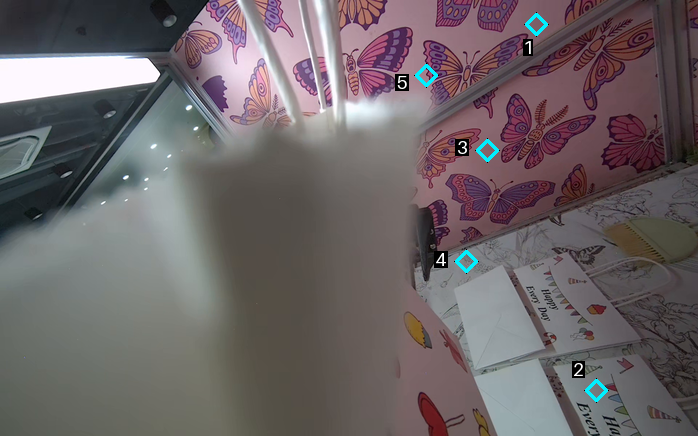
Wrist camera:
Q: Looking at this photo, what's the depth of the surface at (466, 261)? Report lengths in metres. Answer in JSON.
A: {"estimate_m": 0.736}
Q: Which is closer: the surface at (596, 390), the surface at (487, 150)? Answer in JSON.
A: {"estimate": "surface at (596, 390)"}
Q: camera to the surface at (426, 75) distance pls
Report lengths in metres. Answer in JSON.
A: {"estimate_m": 0.629}
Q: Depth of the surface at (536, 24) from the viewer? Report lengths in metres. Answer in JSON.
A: {"estimate_m": 0.545}
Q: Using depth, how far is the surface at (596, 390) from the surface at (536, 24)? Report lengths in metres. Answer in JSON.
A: {"estimate_m": 0.678}
